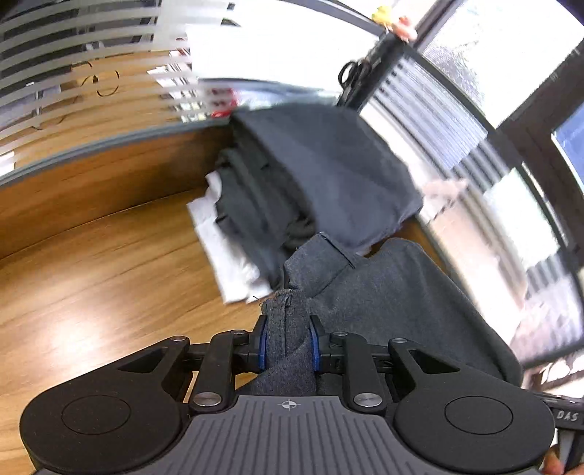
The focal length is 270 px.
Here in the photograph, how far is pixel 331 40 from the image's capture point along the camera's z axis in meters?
0.282

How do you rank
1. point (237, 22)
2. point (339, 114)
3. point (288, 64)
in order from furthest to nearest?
point (339, 114) > point (288, 64) > point (237, 22)

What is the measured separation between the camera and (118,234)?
350mm

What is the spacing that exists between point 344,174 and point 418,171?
0.175 meters

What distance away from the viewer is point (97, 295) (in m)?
0.301

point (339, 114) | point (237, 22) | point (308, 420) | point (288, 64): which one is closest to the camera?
point (308, 420)

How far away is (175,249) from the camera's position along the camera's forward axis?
38.0 centimetres

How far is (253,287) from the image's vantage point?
0.375m

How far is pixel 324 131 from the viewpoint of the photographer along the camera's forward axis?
357mm

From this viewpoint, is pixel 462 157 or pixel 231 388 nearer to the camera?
pixel 231 388

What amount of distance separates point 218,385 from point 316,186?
0.262m

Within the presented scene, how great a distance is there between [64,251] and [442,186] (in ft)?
1.989

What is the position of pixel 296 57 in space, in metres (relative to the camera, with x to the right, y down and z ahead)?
(0.006, -0.252, 0.296)

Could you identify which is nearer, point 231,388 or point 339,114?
point 231,388

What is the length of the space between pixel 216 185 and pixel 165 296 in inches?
6.90

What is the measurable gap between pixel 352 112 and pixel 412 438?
46.0 cm

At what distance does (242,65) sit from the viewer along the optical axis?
27.6cm

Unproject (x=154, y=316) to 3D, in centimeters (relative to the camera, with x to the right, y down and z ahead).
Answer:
(-18.3, 8.8, 32.5)

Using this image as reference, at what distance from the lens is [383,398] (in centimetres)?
5.8

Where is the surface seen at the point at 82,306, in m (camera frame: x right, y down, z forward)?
(-0.282, 0.076, 0.284)

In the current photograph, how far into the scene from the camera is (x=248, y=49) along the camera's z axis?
0.255 m

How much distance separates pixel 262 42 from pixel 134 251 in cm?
32.7
